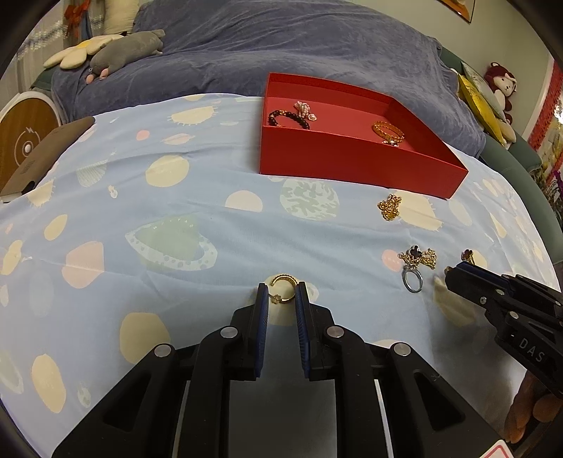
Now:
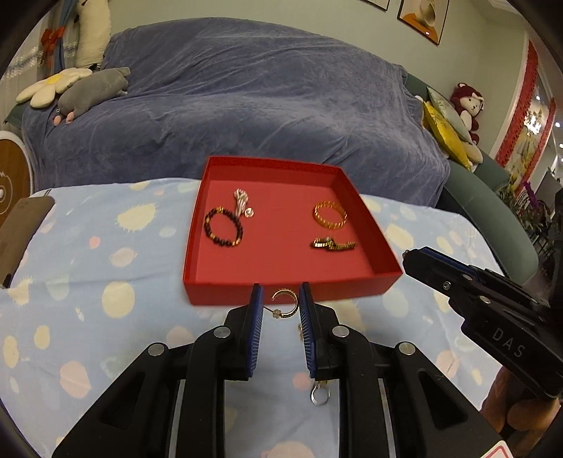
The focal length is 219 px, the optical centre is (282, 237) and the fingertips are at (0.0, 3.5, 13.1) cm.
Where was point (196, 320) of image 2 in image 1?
[267, 183]
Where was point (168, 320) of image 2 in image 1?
[228, 186]
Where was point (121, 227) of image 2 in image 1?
[175, 122]
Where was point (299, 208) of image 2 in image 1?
[359, 123]
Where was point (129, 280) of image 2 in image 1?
[184, 154]
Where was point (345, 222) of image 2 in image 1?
[403, 139]
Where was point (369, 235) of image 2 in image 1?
[428, 147]
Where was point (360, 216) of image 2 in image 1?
[418, 132]
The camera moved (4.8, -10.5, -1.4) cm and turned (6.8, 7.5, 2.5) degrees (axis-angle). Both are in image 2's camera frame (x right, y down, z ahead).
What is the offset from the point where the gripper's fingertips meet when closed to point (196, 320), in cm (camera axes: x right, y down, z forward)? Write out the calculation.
Same point in image 1: (267, 183)
Lens distortion: too large to triangulate
Depth: about 19.7 cm
Right of the camera: about -8.7 cm
Down from the camera: about 8.4 cm
From the fingertips = (right, down, depth) - fingertips = (-8.7, 8.4, 19.7) - (0.0, 3.5, 13.1) = (-8.7, 4.9, 6.6) cm
Between the fingers? no
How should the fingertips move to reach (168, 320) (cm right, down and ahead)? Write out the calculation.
Same point in image 1: (228, 186)
Lens distortion: too large to triangulate
Depth: about 18.8 cm
Right of the camera: about -11.7 cm
Down from the camera: about 8.5 cm
From the fingertips = (right, down, depth) - fingertips = (-11.7, 8.5, 18.8) - (0.0, 3.5, 13.1) = (-11.7, 5.0, 5.7) cm
Between the fingers? no
